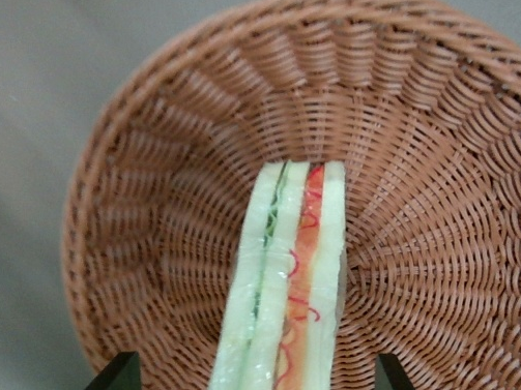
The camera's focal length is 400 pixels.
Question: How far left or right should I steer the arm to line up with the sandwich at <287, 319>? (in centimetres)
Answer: right: 1.1 centimetres

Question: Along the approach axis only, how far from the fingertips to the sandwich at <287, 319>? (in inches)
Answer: 0.5 inches

